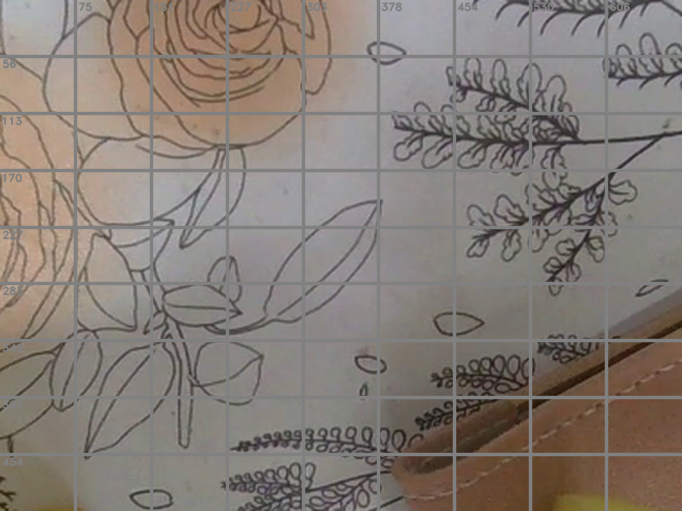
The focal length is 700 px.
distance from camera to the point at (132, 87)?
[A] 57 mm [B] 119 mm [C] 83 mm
[C]
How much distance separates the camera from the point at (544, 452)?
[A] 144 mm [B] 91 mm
[B]
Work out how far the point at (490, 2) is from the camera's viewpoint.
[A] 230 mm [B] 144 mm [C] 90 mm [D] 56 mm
[C]
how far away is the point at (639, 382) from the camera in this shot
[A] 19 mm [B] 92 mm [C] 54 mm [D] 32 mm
[B]
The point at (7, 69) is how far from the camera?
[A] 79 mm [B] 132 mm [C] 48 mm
[A]
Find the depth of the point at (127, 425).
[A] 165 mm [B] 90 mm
[B]
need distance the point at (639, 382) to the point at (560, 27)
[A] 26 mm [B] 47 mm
[B]
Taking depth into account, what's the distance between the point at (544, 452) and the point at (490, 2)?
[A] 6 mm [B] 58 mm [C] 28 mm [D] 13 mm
[B]
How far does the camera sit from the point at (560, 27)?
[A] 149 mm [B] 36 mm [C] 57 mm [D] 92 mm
[D]
